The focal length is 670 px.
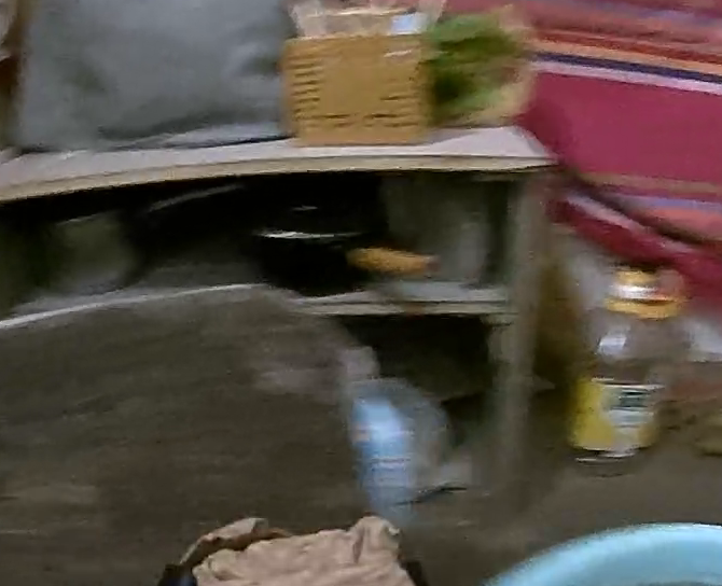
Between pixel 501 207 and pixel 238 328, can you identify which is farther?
pixel 501 207

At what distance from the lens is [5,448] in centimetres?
33.1

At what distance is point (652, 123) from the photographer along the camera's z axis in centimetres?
110.2

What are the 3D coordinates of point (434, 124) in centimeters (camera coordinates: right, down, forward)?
(10.1, -22.8, 87.2)

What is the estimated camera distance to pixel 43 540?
0.265 m

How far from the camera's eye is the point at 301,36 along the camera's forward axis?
789 mm

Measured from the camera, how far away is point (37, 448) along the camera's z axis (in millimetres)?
330

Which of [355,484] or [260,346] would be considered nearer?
[355,484]

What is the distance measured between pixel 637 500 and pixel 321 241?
660 mm

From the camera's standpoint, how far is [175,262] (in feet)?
3.276

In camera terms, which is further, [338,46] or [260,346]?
[338,46]

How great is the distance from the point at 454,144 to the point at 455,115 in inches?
4.95

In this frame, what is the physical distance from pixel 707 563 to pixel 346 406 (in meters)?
0.227

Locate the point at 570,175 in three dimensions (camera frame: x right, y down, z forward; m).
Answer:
(0.377, -0.220, 1.148)

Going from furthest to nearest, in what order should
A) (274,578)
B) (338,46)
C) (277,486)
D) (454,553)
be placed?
(454,553), (338,46), (277,486), (274,578)

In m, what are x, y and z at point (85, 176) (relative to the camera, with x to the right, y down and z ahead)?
(-0.326, -0.151, 0.749)

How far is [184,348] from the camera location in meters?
0.422

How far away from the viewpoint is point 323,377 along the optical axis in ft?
1.362

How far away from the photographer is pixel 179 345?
426 mm

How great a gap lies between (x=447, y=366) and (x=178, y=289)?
43.4 centimetres

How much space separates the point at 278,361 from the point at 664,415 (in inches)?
37.80

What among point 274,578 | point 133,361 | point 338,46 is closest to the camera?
point 274,578

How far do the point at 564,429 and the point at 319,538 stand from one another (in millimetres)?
1091
